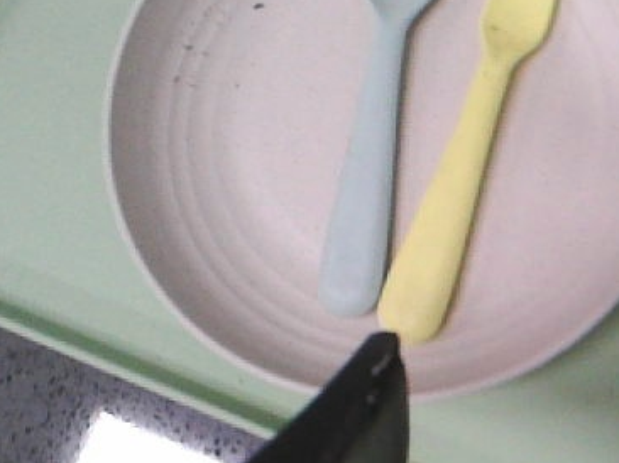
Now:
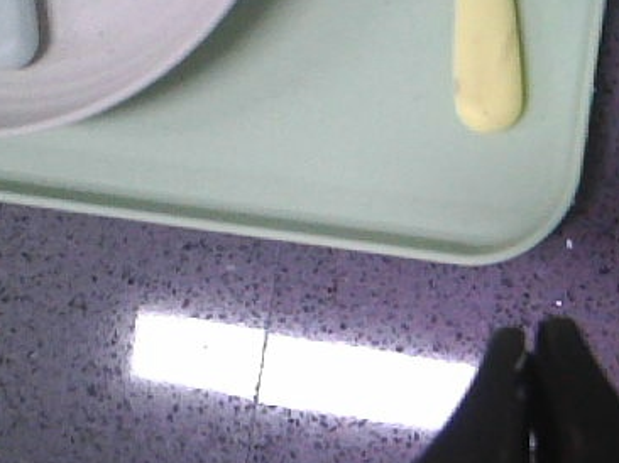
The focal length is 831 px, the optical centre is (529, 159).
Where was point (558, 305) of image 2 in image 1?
out of view
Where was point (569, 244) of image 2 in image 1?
out of view
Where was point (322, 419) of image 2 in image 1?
out of view
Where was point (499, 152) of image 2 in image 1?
out of view
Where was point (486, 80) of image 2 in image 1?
out of view
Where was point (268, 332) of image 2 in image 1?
out of view
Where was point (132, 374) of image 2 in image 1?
out of view
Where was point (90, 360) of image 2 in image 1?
out of view
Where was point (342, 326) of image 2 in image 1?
out of view
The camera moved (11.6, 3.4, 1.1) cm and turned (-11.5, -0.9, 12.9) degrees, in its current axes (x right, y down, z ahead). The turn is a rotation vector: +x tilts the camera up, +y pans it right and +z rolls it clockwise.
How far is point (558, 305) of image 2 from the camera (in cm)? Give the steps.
Same point in image 1: out of view, so can't triangulate
Depth by eye ≈ 27.0 cm
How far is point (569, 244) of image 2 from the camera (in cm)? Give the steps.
Same point in image 1: out of view, so can't triangulate
Depth by eye ≈ 27.1 cm
